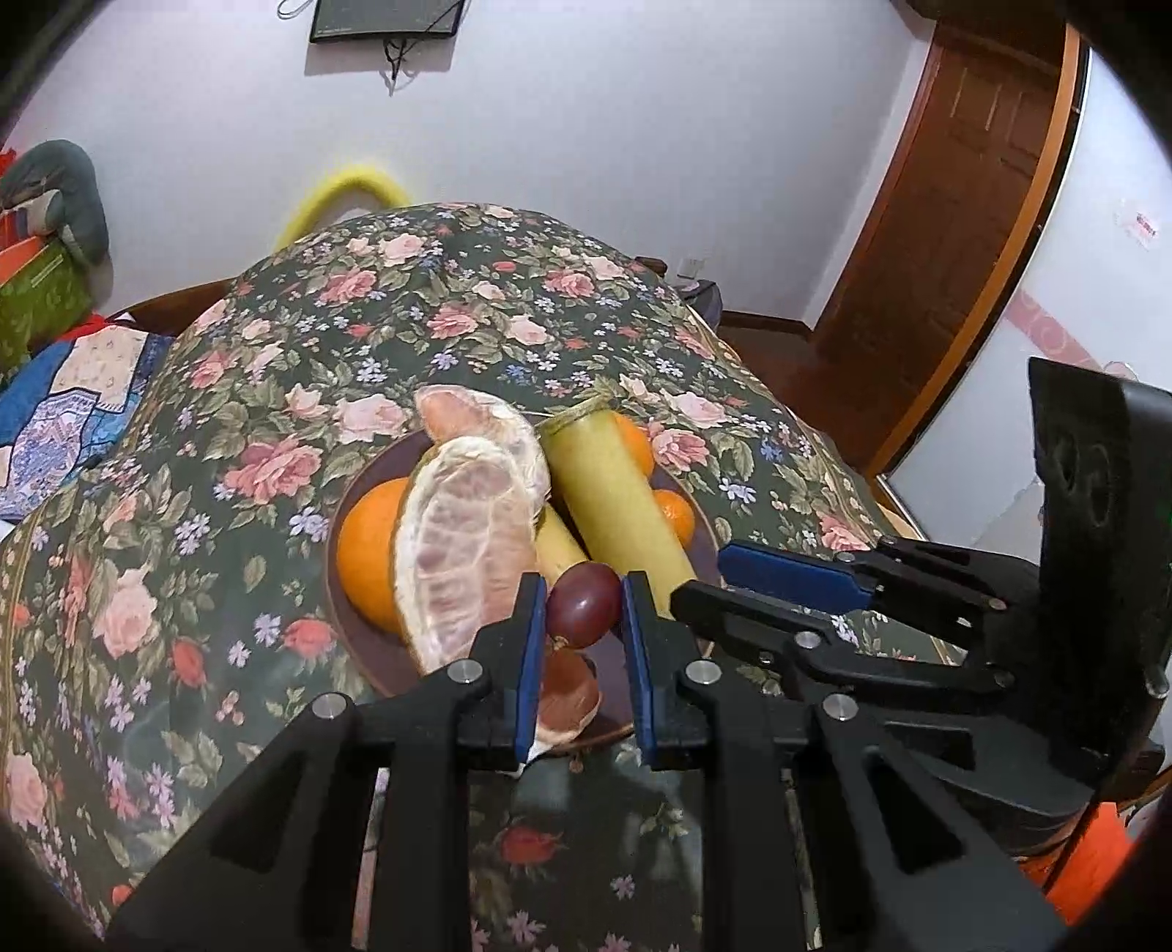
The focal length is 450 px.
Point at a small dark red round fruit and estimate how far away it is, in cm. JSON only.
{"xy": [581, 600], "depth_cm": 11.2}
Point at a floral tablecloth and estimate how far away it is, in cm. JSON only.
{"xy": [455, 314], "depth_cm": 38.1}
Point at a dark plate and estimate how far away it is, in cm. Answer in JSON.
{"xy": [365, 651], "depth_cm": 15.7}
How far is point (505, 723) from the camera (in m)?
0.07
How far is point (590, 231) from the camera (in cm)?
140.4
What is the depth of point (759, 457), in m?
0.33
